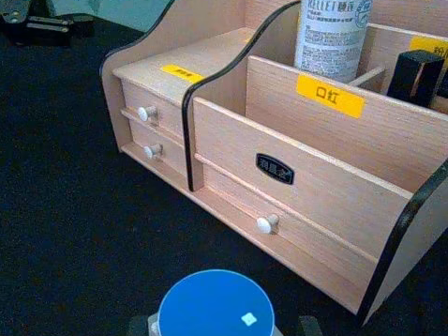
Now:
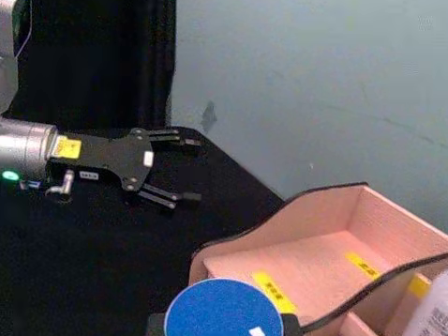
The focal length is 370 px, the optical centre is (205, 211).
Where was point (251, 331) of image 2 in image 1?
moved
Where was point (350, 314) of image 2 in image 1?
[251, 57]
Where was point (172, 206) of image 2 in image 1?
[66, 30]
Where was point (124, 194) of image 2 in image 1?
[12, 35]
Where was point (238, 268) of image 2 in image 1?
[147, 68]
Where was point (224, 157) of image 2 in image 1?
[120, 28]
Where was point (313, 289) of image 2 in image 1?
[219, 65]
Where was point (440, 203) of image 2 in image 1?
out of view
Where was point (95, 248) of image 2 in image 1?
[10, 124]
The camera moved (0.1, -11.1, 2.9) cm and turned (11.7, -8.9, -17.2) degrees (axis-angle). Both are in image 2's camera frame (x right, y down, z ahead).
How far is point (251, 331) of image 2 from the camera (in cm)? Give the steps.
In image 1: it moved, so can't triangulate
Depth by eye: about 14.3 cm
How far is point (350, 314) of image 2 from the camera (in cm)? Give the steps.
In image 1: (251, 57)
Lens distortion: small
With the camera's turn undone = (251, 57) rotated by (-11.7, 8.9, 17.2) degrees = (338, 163)
Parallax in y = 163 - 314 = -151 px
Pixels from centre = 163 - 211 = -48 px
Depth = (focal length * move down - pixels from centre * move ahead) / parallax = (370 * (-11.1) - (-48) * 2.9) / (-151) = (-4107 - (-139.2)) / (-151) = -3967.8 / (-151) = 26.3 cm
